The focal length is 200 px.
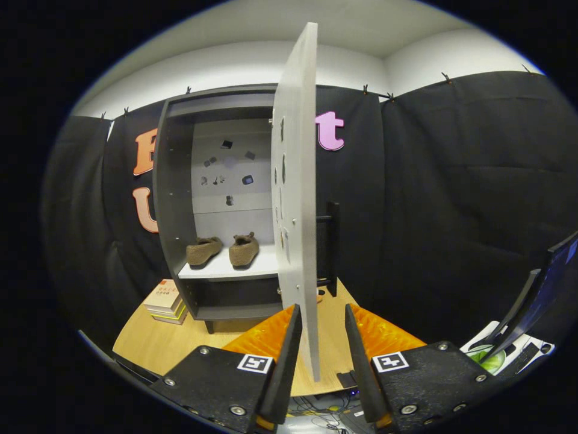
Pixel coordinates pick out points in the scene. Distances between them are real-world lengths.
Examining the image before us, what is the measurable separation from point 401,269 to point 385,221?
1.170 ft

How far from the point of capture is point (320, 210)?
102.4 cm

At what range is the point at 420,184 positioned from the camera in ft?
2.79

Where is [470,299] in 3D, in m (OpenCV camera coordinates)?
(0.804, 0.434, 0.526)

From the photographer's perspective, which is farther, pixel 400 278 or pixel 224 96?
pixel 400 278

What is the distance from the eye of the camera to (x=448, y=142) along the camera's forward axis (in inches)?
25.05

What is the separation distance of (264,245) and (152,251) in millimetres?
678

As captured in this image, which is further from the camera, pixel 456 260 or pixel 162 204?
pixel 456 260

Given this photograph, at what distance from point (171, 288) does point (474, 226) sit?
4.533ft

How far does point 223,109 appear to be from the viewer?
0.48 metres

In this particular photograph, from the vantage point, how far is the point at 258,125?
2.479 ft

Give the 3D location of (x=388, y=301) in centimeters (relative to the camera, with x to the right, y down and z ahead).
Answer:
(65.0, 65.2, 108.9)

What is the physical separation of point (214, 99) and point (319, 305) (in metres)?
0.95

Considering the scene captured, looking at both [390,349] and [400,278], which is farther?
[400,278]

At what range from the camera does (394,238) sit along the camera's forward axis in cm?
104.0

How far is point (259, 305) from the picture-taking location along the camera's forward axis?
63.7 centimetres

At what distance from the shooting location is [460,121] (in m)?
0.53

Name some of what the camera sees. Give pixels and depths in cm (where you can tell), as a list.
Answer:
- shoe cabinet (173, 199): 56.8 cm
- cabinet door (294, 199)
- table (153, 347)
- white shelf (231, 269): 57.3 cm
